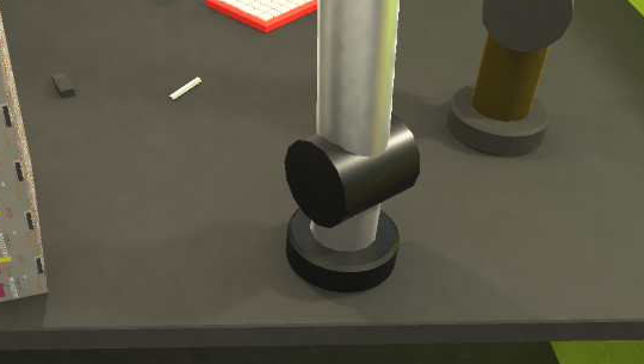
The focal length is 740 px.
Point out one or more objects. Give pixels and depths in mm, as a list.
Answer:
- plug (63, 85): 925 mm

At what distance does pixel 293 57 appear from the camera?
1.049 m

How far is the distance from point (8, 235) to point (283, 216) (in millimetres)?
281

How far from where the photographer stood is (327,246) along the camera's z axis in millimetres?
694

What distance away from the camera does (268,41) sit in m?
1.084

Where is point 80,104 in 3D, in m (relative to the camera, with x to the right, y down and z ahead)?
(-0.306, -0.098, 0.915)

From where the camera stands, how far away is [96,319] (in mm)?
646

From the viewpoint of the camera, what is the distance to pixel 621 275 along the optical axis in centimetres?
75.1

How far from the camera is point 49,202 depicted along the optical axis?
764 millimetres

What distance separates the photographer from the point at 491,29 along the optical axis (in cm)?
81.5

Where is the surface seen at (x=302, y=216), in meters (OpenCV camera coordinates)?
(-0.020, 0.034, 0.726)

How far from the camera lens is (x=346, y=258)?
685 mm
